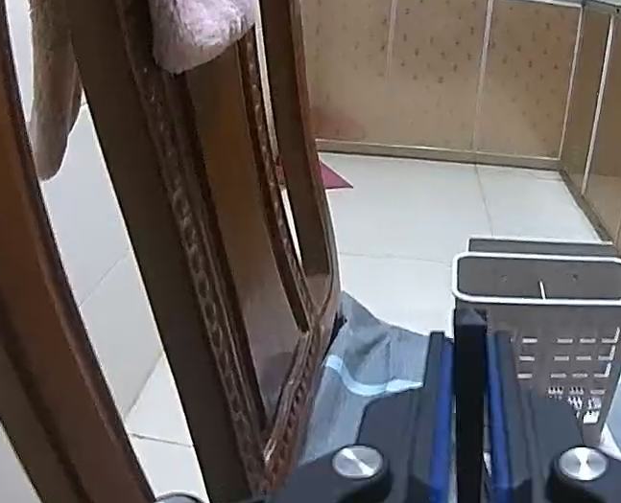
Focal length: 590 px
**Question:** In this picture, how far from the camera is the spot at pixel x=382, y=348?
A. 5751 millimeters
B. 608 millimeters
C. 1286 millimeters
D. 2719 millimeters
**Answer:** B

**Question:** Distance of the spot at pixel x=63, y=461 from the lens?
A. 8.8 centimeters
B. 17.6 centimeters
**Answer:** B

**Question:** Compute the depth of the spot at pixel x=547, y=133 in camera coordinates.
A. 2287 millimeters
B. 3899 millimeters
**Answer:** A

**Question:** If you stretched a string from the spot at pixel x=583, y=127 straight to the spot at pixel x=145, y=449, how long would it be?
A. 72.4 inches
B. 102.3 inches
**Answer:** A

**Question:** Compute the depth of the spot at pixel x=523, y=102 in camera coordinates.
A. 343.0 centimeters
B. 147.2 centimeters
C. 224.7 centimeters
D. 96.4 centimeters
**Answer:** C

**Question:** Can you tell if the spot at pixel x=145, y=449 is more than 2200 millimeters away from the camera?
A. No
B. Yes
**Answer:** A

